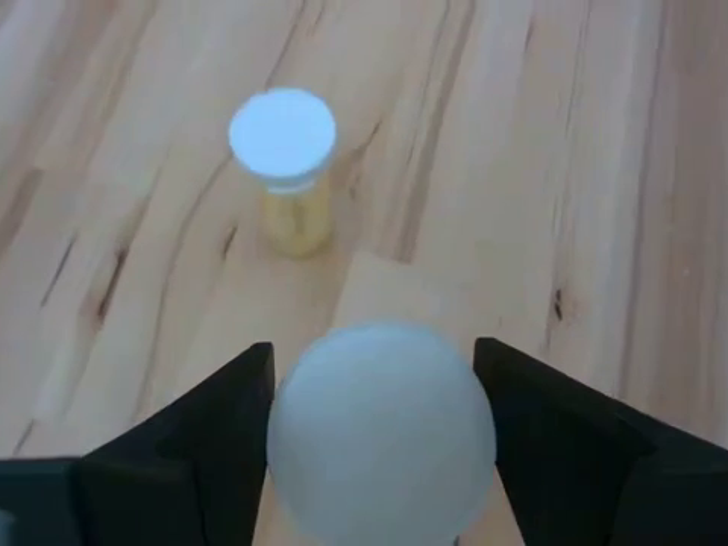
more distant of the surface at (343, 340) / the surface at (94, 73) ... the surface at (94, 73)
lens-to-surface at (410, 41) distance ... 210mm
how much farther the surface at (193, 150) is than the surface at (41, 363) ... 29mm
